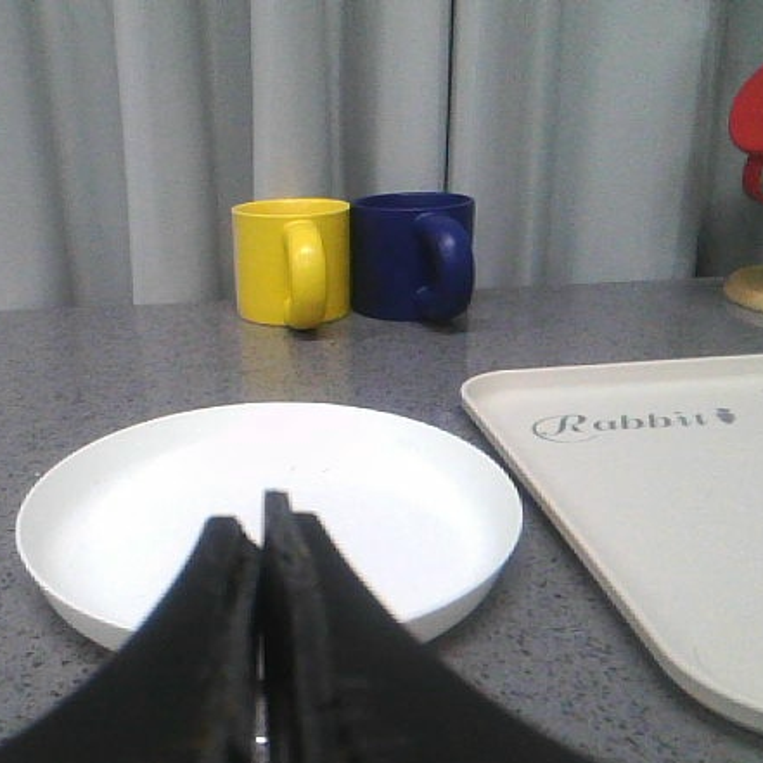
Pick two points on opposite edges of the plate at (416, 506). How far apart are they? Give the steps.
True size: about 17.8 cm
Opposite edges: (17, 530), (520, 516)
Size in pixels = sqrt((520 - 17)^2 + (530 - 516)^2) = 503 px
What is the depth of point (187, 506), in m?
0.357
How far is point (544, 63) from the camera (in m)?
0.648
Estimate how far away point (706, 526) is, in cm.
31.7
